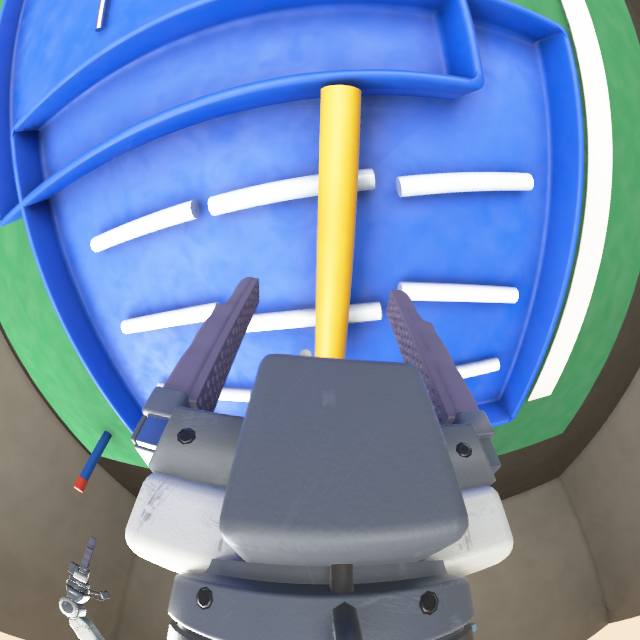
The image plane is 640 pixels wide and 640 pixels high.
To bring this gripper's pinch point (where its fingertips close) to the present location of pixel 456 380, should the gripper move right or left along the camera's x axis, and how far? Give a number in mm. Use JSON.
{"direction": "right", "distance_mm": 50}

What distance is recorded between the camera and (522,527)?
81.65 inches

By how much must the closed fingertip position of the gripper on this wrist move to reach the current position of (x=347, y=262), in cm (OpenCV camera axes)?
(1.7, -2.7, 2.8)

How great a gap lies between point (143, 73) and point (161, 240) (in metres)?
0.181

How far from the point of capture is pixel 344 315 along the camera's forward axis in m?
0.218

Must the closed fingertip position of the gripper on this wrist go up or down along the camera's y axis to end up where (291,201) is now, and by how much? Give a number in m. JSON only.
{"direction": "up", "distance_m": 0.088}

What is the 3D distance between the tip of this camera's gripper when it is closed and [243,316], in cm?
5.6

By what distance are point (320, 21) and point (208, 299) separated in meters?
0.295

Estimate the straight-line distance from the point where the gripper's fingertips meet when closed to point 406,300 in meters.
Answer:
0.050

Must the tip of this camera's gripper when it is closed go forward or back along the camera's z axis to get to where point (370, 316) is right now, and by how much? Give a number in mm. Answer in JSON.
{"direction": "forward", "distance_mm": 91}

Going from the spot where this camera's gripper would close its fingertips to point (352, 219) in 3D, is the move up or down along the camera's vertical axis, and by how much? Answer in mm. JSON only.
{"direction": "up", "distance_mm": 55}

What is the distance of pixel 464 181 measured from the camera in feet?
0.623

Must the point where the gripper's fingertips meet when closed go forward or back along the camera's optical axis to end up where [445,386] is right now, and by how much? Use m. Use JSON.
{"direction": "back", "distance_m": 0.077}

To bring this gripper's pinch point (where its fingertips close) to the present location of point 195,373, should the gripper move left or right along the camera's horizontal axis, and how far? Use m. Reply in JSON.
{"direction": "left", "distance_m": 0.045}

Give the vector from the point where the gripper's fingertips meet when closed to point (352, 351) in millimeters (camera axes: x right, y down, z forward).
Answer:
(34, 50, 135)

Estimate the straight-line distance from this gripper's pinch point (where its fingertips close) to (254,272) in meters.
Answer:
0.115

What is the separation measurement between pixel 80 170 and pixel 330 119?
246mm

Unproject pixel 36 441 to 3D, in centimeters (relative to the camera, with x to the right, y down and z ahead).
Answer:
(-279.0, 119.6, 144.8)

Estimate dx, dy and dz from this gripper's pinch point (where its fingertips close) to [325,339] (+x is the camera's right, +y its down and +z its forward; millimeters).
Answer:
(2, 31, 58)

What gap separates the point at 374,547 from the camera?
0.023m
